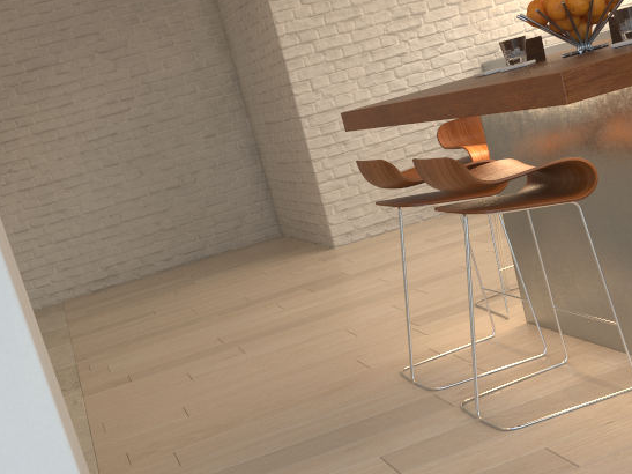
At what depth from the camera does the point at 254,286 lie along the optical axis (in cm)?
620

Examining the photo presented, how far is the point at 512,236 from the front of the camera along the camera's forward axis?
12.0 feet

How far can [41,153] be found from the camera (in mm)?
7768

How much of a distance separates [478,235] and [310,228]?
1748mm

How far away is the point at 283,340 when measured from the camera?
14.9 ft

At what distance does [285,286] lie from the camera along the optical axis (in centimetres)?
590

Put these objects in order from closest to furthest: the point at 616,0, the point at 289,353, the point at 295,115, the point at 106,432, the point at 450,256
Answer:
the point at 616,0
the point at 106,432
the point at 289,353
the point at 450,256
the point at 295,115

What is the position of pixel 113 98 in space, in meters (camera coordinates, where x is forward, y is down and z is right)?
(7.89, -1.04, -1.54)

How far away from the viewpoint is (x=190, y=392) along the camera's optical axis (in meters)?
4.08

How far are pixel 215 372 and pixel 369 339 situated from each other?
68 cm

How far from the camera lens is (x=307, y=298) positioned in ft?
17.6

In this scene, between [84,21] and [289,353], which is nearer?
[289,353]

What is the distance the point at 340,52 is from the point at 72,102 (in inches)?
89.7

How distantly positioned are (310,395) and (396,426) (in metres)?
0.62

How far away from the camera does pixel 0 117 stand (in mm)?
7685

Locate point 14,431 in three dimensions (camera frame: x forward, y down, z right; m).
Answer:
(2.15, 0.42, -0.65)

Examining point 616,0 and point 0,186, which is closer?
point 616,0

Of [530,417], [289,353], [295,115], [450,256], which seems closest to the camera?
[530,417]

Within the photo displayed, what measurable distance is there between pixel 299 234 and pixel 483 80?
4.62m

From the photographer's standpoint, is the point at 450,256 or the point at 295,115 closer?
the point at 450,256

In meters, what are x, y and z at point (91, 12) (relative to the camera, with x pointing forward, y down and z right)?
(7.81, -1.66, -1.67)

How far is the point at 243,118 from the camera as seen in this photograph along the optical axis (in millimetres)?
8155

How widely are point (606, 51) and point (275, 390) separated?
69.1 inches
